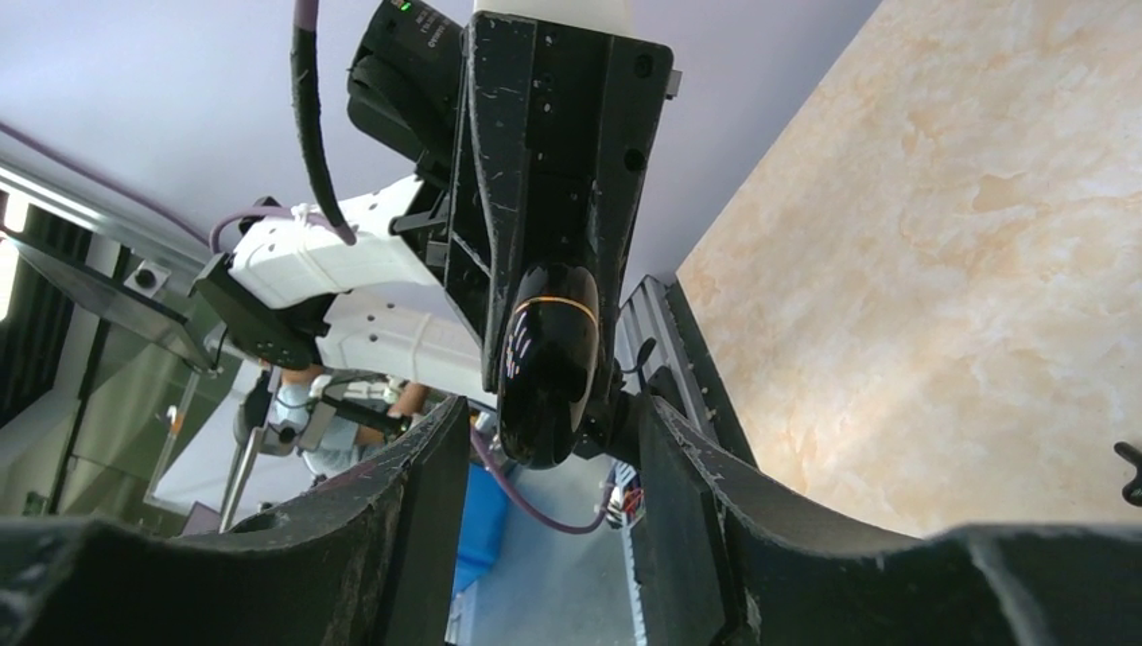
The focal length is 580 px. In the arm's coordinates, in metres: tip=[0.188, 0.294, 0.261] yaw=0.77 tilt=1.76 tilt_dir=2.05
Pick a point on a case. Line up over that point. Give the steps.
Case: pixel (546, 355)
Going straight down, the gripper lands at: (555, 407)
Error right in the picture ≈ 0.014 m
Error up in the picture ≈ -0.005 m (measured in the arm's xy plane; from this camera angle, the point appears above the landing spot)
Picture right, in the arm's axes = (cos(yaw), sin(yaw)) = (cos(0.77), sin(0.77)) = (0.718, 0.696)
Picture up, in the arm's axes = (-sin(yaw), cos(yaw)) = (-0.696, 0.718)
Move = error right × picture right + error up × picture up = 0.014 × (0.718, 0.696) + (-0.005) × (-0.696, 0.718) = (0.014, 0.006) m
Target = tip + move = (0.188, 0.294) + (0.014, 0.006) = (0.202, 0.300) m
Length of the move = √(0.014² + 0.006²) = 0.015 m
Lined up before the move (within 0.02 m)? 0.015 < 0.02, so yes
